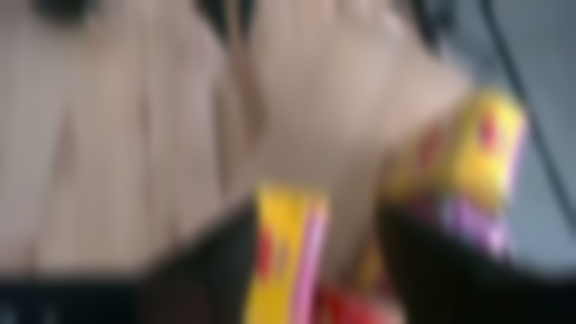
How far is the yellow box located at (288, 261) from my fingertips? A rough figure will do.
around 0.05 m

